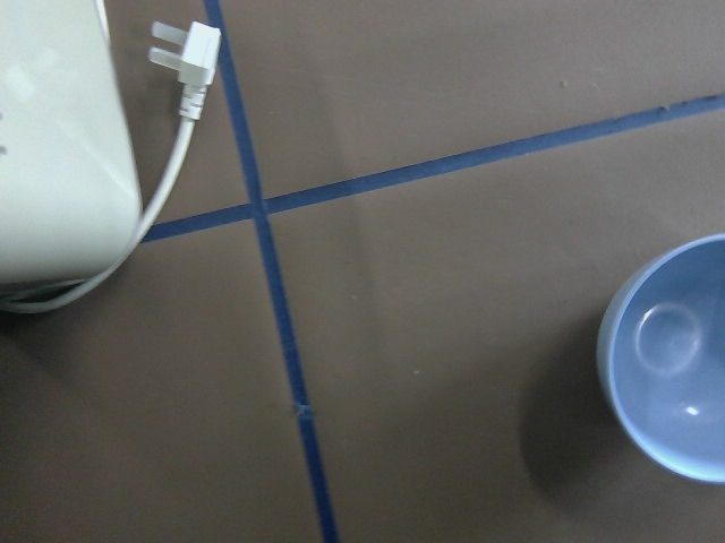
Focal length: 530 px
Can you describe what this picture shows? A brown tiled surface with blue lines holds a light blue bowl-like container at the right and a rounded white object with a white cord and plug at the left.
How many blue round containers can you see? There is one blue round container.
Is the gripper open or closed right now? I can't tell, because no gripper fingers are clearly visible in the photo.
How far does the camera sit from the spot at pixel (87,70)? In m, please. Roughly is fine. around 0.28 m
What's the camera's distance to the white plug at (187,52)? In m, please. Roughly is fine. around 0.30 m
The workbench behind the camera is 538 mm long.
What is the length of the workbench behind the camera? 538 mm
